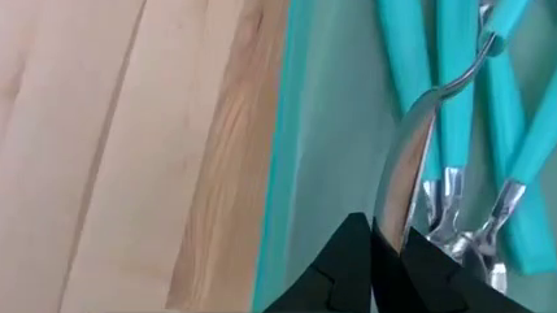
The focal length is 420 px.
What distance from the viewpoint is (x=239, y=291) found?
199 mm

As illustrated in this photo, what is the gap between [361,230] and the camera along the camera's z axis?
9.0 cm

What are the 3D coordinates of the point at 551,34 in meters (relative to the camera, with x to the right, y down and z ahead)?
(0.136, -0.061, 0.194)

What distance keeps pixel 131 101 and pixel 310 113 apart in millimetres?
85

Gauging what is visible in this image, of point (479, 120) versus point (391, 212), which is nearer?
point (391, 212)

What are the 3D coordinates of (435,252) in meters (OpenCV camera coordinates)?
(0.030, 0.018, 0.077)

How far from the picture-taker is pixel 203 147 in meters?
0.206

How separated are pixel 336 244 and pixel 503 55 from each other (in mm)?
156

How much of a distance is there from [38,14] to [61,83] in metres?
0.035

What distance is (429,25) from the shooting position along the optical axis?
198 mm

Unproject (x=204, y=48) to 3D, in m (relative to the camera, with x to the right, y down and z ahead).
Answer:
(-0.035, -0.052, 0.211)

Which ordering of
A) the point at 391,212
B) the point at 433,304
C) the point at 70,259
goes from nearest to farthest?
the point at 433,304 → the point at 391,212 → the point at 70,259

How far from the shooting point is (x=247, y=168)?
0.204 m

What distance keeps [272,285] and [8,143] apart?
5.41 inches

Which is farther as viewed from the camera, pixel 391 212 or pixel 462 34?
pixel 462 34

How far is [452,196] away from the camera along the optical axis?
17.9 centimetres

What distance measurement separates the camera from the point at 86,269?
201 mm

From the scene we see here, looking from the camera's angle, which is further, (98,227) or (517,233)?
(98,227)

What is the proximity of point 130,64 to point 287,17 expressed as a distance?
0.079 metres

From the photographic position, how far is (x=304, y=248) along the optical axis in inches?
7.73

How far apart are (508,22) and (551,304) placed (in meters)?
0.135

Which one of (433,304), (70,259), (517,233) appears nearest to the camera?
(433,304)

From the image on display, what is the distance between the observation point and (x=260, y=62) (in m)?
0.209
